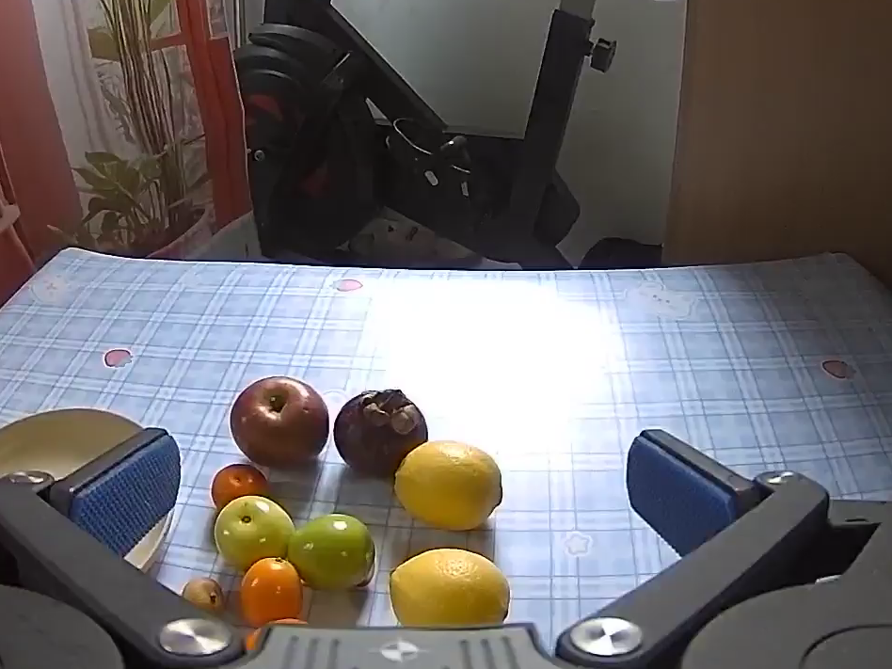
To tow the red apple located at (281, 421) closer to the centre of the photo, which side of it should the rope be tied to, right or left?
Right
If someone named the wrong side of the red apple for the yellow fruit located at (449, 586) from the camera's view, which side would the error say: right or left?
Left
